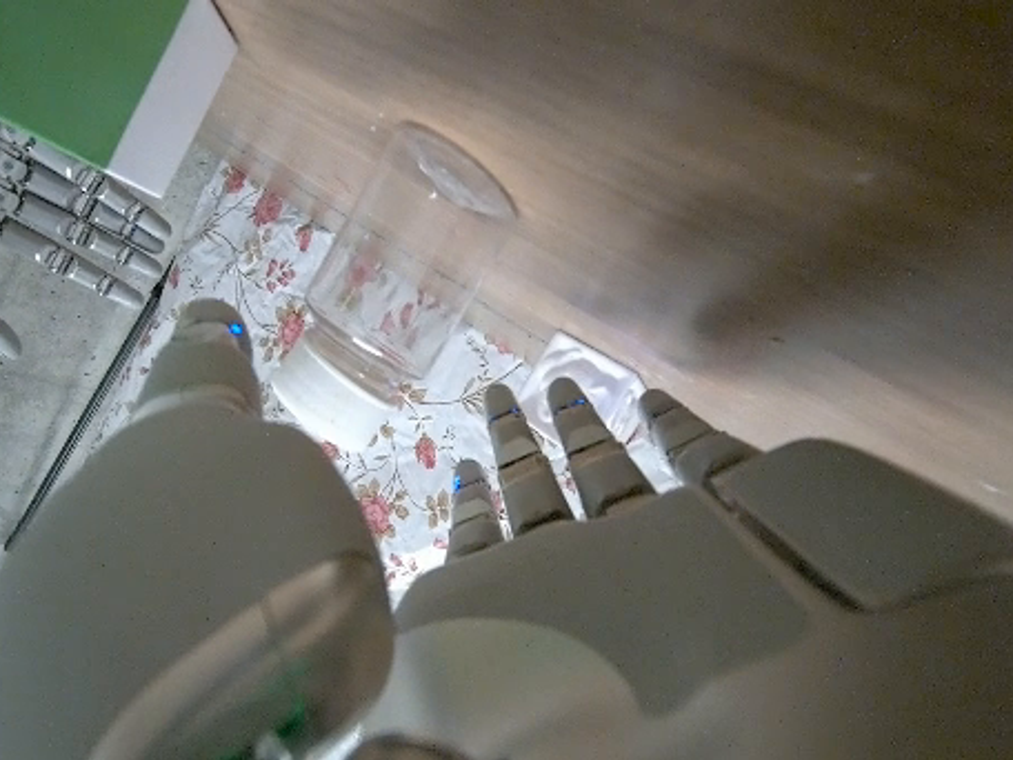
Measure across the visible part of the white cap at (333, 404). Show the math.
Real size ≈ 3.3 cm
Edges: (285, 358), (368, 438)
Size in pixels = √((368 - 285)² + (438 - 358)²) = 115 px
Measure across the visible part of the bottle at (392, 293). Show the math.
Real size ≈ 4.4 cm
Edges: (327, 257), (455, 329)
Size in pixels = √((455 - 327)² + (329 - 257)²) = 147 px
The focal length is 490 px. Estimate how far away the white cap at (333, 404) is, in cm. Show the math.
Distance = focal length × real size / size in pixels = 490 × 3.3 / 115 = 14.1 cm
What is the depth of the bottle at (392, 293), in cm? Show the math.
Distance = focal length × real size / size in pixels = 490 × 4.4 / 147 = 14.7 cm
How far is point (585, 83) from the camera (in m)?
0.078
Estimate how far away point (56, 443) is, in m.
1.008
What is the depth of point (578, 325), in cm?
25.1
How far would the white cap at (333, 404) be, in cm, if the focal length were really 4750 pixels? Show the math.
Distance = focal length × real size / size in pixels = 4750 × 3.3 / 115 = 136.3 cm
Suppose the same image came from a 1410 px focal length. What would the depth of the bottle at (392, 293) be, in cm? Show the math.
Distance = focal length × real size / size in pixels = 1410 × 4.4 / 147 = 42.2 cm
